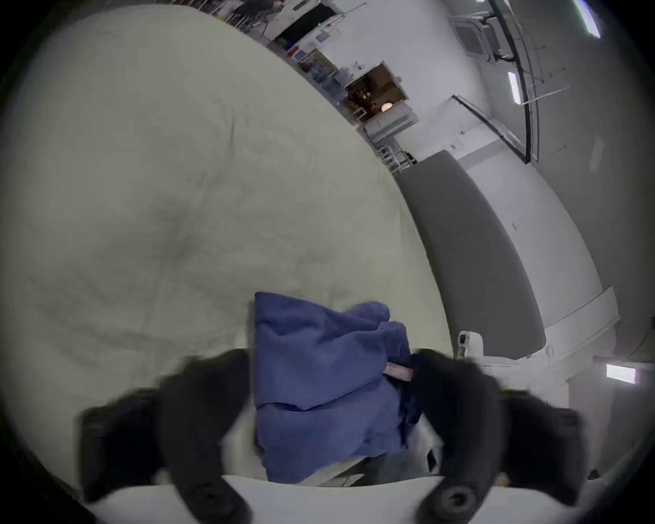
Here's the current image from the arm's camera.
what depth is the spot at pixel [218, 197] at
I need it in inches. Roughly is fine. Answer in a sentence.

Measured from the camera, the spot at pixel [218, 197] is 7 inches away.

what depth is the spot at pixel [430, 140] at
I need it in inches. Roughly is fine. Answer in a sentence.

Measured from the camera, the spot at pixel [430, 140] is 252 inches away.

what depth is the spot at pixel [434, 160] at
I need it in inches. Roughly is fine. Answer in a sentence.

Measured from the camera, the spot at pixel [434, 160] is 49 inches away.

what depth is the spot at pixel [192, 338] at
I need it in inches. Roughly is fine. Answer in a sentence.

Measured from the camera, the spot at pixel [192, 338] is 5 inches away.

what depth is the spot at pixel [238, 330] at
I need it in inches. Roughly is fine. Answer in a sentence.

Measured from the camera, the spot at pixel [238, 330] is 6 inches away.

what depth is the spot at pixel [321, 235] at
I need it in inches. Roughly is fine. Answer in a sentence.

Measured from the camera, the spot at pixel [321, 235] is 12 inches away.

